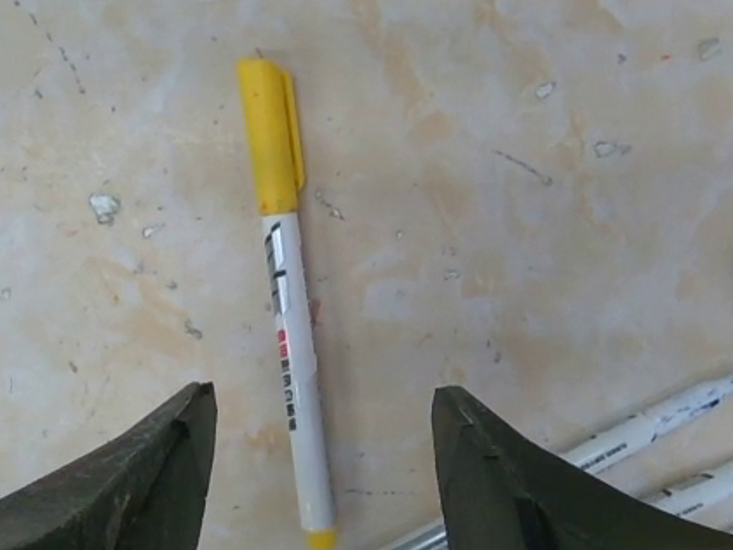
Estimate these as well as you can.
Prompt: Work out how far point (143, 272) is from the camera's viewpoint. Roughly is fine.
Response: 20 centimetres

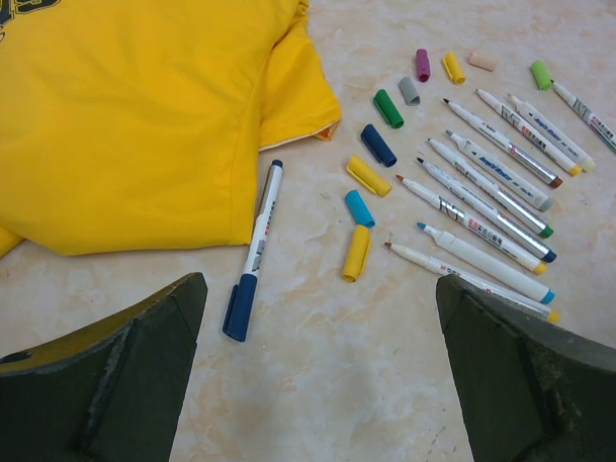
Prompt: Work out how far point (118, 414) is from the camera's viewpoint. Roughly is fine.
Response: 9 centimetres

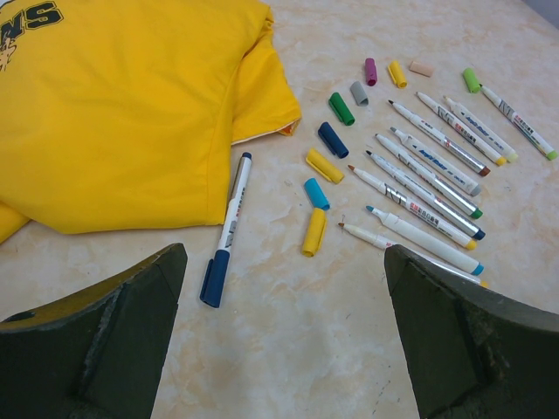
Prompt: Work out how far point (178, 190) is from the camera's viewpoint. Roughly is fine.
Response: 26 centimetres

